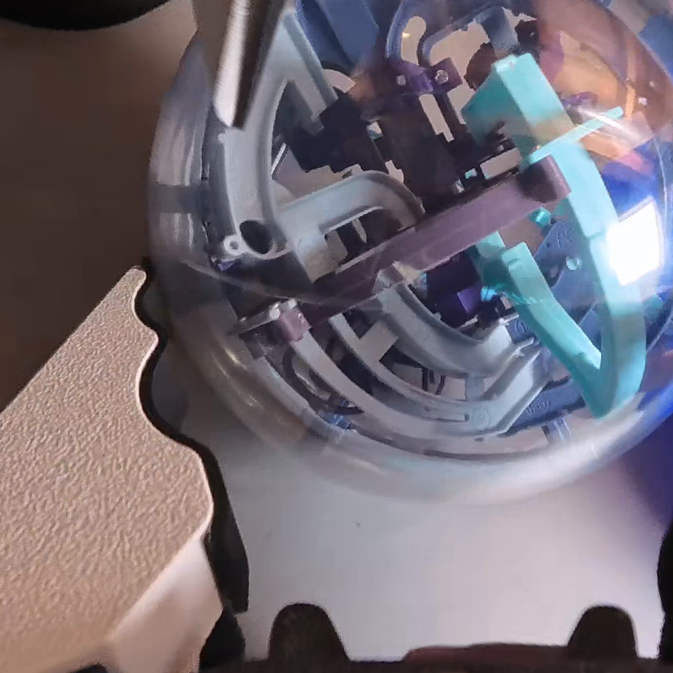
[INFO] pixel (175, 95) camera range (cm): 12.4
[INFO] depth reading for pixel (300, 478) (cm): 19.9
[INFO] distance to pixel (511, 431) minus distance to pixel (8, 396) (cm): -8.3
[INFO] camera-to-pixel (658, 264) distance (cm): 10.5
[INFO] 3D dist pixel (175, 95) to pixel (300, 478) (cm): 12.2
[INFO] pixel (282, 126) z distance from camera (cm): 12.0
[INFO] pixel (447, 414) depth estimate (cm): 11.8
